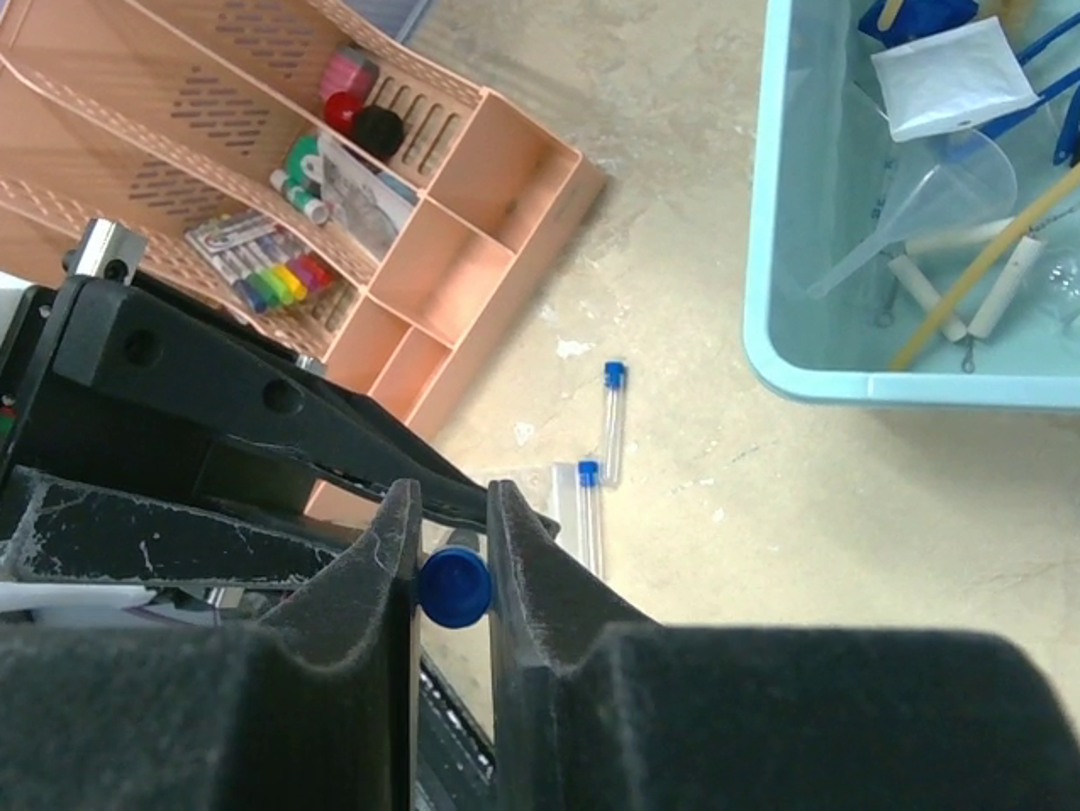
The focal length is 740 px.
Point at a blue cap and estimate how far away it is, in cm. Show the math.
Location: (453, 581)
Endpoints: (454, 547), (454, 628)
Apparent span = 628 − 547 = 81 px
Physical span ≈ 1.3 cm
Depth = focal length × physical span / apparent span = 740 × 1.3 / 81 = 11.9 cm
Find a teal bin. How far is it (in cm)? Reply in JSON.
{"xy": [823, 343], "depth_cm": 37.1}
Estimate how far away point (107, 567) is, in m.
0.15
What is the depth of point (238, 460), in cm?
19.0
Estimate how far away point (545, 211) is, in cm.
51.2
